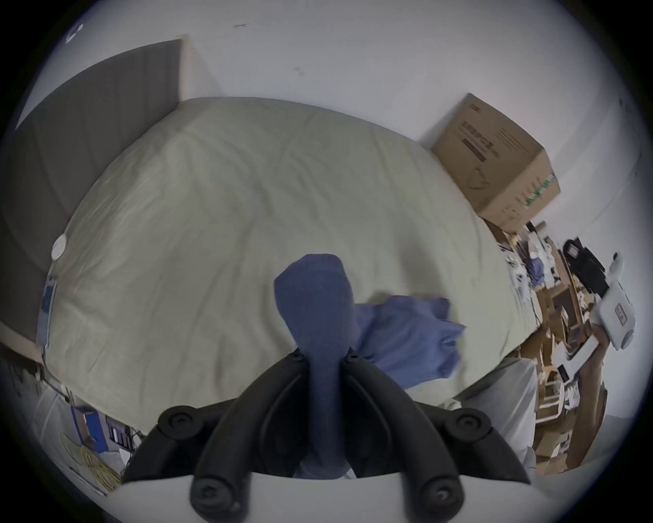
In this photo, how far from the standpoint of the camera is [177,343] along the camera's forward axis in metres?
0.199

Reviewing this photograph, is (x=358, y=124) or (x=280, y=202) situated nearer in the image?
(x=280, y=202)

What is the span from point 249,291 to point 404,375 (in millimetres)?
281

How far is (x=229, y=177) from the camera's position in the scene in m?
0.364

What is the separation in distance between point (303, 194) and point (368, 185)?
0.658ft

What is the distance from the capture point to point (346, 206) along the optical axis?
1.391 ft

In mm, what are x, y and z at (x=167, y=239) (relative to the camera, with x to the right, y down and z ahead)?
(-277, -40, 261)

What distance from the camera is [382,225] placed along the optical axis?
43.0 centimetres

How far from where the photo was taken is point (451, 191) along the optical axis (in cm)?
72.7

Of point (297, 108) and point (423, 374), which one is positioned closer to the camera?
point (423, 374)

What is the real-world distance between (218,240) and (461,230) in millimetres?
720

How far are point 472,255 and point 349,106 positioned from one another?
92.0 cm

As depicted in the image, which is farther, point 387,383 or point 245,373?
point 245,373

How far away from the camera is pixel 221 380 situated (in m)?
0.198

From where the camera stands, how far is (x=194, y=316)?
0.226 meters

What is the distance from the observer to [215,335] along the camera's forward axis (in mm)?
225

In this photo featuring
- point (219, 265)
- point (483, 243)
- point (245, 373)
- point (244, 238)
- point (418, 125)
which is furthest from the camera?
point (418, 125)

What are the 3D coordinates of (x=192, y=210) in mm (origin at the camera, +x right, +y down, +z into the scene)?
(-255, -98, 301)

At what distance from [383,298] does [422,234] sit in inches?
9.62

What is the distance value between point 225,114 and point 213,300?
0.708 meters

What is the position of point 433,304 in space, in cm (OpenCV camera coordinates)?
(21.9, 8.6, 35.3)

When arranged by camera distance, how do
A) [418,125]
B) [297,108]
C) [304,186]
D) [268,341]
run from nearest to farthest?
[268,341]
[304,186]
[297,108]
[418,125]

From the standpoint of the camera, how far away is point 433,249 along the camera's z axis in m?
0.456
